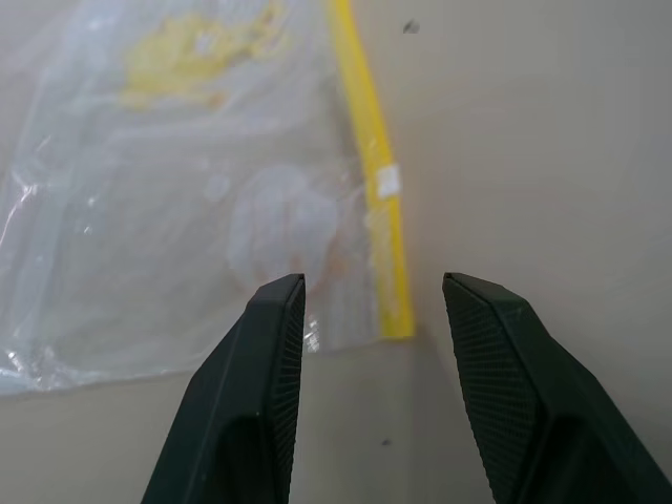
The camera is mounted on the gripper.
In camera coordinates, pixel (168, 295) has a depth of 13.7 centimetres.
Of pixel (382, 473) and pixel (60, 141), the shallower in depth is pixel (382, 473).
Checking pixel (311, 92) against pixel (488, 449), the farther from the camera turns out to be pixel (311, 92).
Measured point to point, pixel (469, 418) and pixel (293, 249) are 6.9 centimetres apart.
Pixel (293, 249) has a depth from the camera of 12.8 centimetres.
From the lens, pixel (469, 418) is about 8.8 centimetres away.
